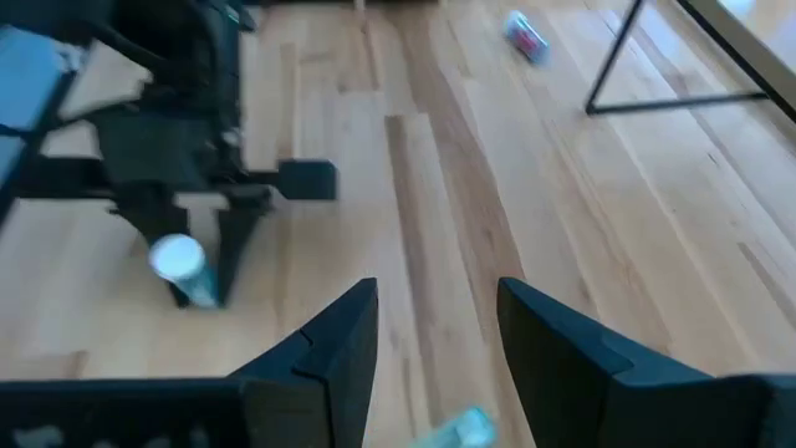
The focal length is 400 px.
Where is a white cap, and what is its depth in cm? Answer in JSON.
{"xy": [175, 254], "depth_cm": 23.0}
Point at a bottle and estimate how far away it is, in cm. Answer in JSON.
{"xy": [524, 36], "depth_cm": 45.1}
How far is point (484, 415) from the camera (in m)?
0.237
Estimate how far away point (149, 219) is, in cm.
24.1
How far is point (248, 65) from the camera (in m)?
0.437
